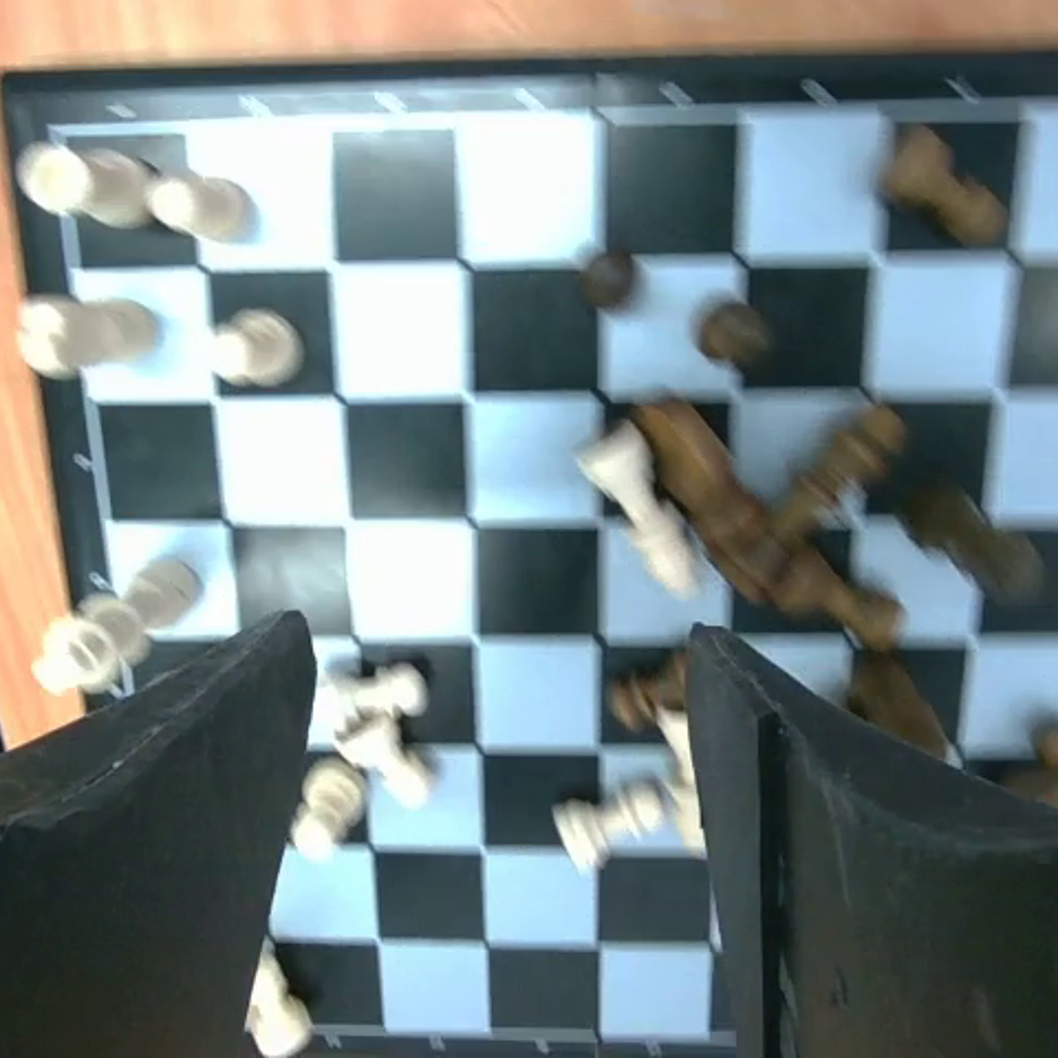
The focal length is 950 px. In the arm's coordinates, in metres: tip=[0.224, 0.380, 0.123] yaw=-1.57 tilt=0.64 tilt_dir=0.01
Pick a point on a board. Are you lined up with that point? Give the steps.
Board: pixel (369, 497)
Where the gripper would land if lowered vertically: (517, 508)
Error right in the image ≈ -0.037 m
Error up in the image ≈ 0.003 m
Image right, in the arm's axes = (cos(yaw), sin(yaw)) = (cos(-1.57), sin(-1.57)) = (0.001, -1.000)
Image up, in the arm's axes = (-sin(yaw), cos(yaw)) = (1.000, 0.001)
Move = error right × image right + error up × image up = -0.037 × (0.001, -1.000) + 0.003 × (1.000, 0.001) = (0.003, 0.037) m
New position = tip + move = (0.224, 0.380) + (0.003, 0.037) = (0.227, 0.417) m
Length of the move = √(0.003² + 0.037²) = 0.037 m
Lined up (within 0.02 m)? 0.037 ≥ 0.02, so no
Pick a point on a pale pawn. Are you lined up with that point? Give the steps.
Pale pawn: pixel (252, 342)
Where the gripper would land if lowered vertically: (517, 508)
Error right in the image ≈ -0.058 m
Error up in the image ≈ 0.043 m
Image right, in the arm's axes = (cos(yaw), sin(yaw)) = (cos(-1.57), sin(-1.57)) = (0.001, -1.000)
Image up, in the arm's axes = (-sin(yaw), cos(yaw)) = (1.000, 0.001)
Move = error right × image right + error up × image up = -0.058 × (0.001, -1.000) + 0.043 × (1.000, 0.001) = (0.043, 0.058) m
New position = tip + move = (0.224, 0.380) + (0.043, 0.058) = (0.267, 0.438) m
Length of the move = √(0.043² + 0.058²) = 0.072 m
Lined up (within 0.02 m)? 0.072 ≥ 0.02, so no
